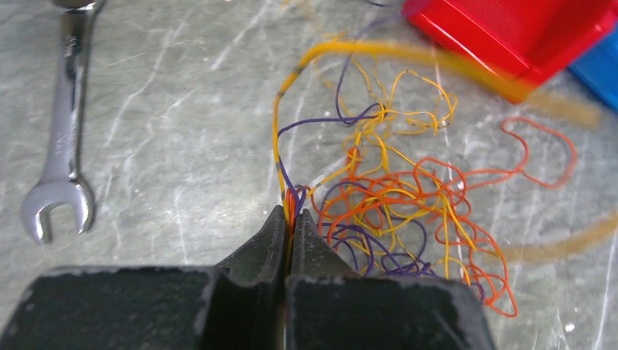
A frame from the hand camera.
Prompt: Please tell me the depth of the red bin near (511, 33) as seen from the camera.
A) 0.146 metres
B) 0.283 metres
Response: B)

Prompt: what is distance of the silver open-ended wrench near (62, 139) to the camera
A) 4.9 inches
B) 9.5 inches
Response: B)

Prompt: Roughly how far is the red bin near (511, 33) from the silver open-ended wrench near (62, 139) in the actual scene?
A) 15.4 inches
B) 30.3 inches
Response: A)

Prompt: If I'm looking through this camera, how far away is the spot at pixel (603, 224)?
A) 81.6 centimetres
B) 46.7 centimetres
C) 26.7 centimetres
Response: C)

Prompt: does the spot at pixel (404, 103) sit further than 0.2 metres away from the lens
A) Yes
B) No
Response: A)

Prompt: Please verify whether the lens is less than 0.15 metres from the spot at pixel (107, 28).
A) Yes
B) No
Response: B)

